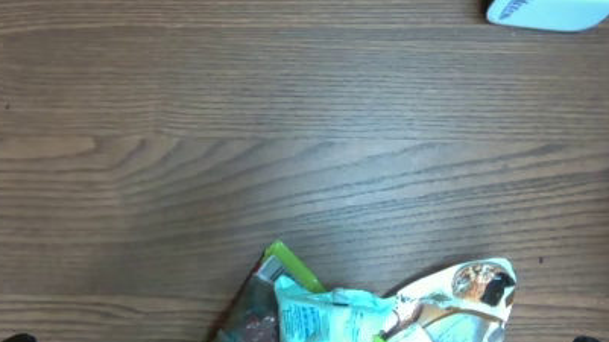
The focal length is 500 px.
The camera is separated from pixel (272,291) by 35.6 centimetres.
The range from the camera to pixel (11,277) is 37.6 centimetres.
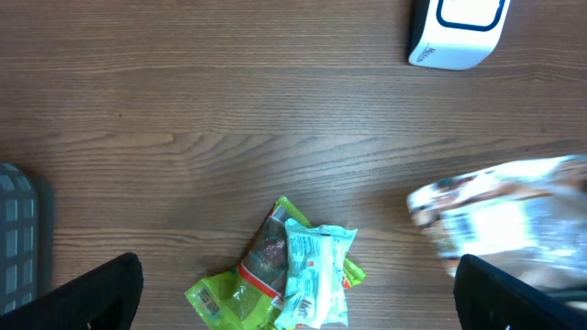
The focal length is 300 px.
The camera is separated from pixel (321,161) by 39.1 centimetres.
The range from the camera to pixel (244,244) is 38.3 centimetres.
